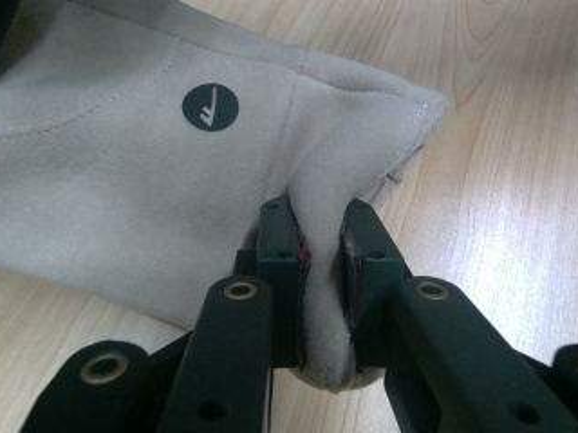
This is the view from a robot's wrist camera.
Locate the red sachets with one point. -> not visible
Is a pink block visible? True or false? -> false
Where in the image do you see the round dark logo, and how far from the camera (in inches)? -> <210, 107>, 6.1 in
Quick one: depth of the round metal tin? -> not found
